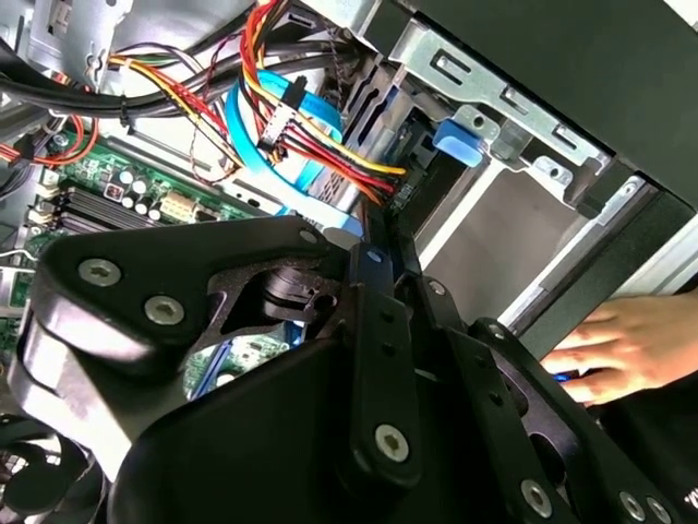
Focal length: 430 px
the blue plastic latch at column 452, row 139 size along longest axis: 1.7 centimeters
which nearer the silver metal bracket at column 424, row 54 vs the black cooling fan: The silver metal bracket
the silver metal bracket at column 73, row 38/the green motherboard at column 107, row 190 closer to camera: The silver metal bracket
